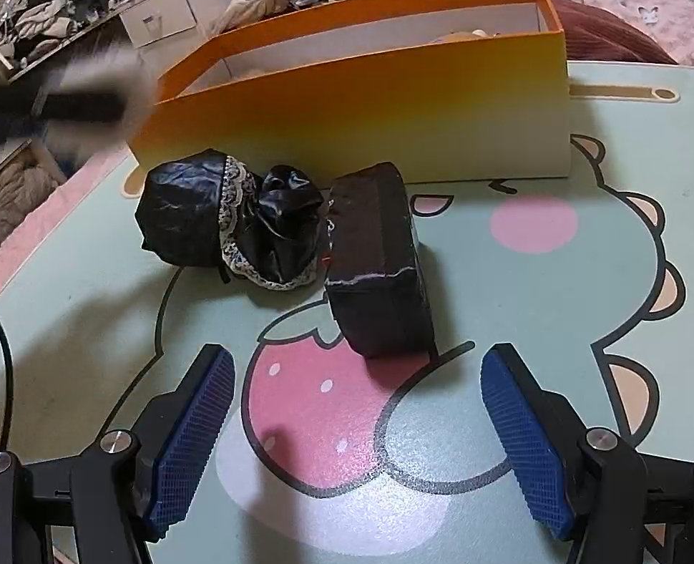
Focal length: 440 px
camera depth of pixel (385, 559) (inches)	4
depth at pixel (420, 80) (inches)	6
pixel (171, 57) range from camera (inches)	53
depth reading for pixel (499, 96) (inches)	6
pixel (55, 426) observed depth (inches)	6
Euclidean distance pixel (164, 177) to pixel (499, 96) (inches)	6
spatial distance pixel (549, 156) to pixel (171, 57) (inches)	62
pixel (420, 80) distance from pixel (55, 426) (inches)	9
